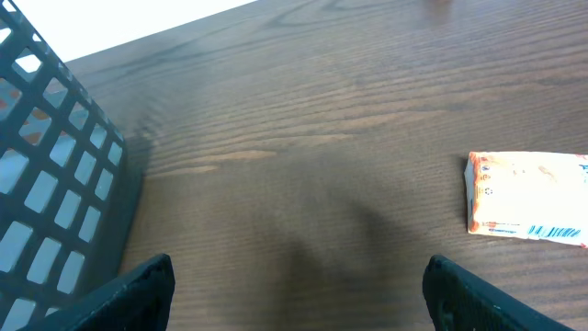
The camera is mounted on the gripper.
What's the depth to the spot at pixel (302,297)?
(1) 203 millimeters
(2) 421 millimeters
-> 1
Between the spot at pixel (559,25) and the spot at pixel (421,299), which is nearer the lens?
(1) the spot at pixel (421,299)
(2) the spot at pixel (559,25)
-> 1
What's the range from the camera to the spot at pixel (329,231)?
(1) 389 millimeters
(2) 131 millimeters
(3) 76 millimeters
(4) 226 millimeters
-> 4
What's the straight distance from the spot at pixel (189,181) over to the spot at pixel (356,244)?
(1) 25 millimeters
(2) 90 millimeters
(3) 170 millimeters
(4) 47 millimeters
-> 3
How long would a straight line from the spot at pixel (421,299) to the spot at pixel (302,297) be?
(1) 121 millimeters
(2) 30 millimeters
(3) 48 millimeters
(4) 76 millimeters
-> 4
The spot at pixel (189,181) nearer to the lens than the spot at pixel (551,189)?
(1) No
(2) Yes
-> 1
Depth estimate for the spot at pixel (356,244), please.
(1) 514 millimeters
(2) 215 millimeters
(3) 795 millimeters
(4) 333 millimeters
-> 2
